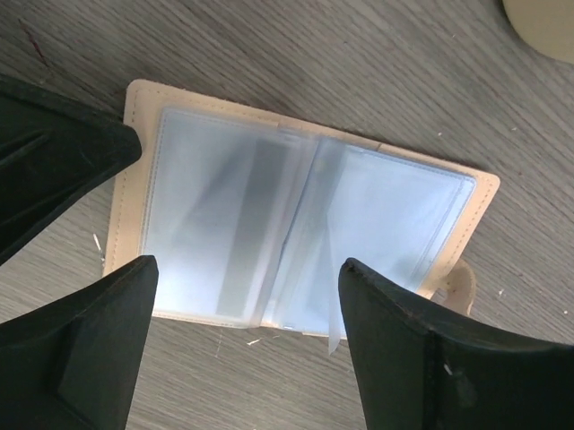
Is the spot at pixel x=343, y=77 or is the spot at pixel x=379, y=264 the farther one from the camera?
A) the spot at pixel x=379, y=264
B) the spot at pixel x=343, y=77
A
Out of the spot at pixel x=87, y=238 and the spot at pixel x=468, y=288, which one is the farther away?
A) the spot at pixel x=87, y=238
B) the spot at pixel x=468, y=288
B
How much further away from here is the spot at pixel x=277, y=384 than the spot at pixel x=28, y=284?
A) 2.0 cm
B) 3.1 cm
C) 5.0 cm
C
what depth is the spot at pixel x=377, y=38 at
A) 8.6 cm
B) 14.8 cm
B
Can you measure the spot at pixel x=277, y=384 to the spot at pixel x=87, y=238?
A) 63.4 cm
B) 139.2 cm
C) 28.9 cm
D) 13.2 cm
D
